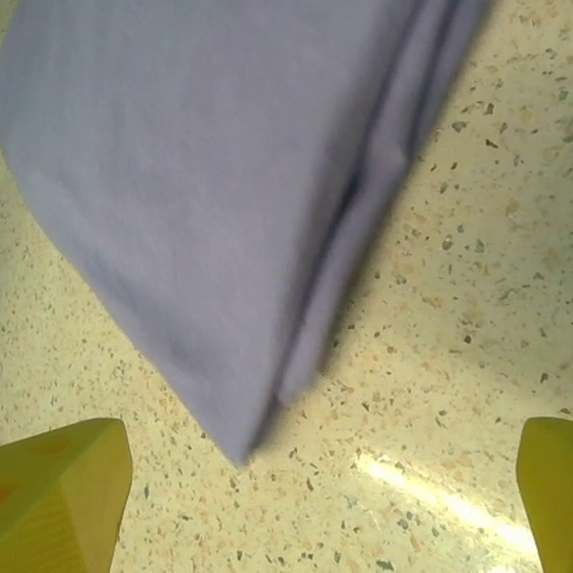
Euclidean distance, fingertips → the cloth at (225,69), in centimetres? Tell me briefly.
=> Straight-line range from the fingertips to the cloth at (225,69): 16.1 cm.
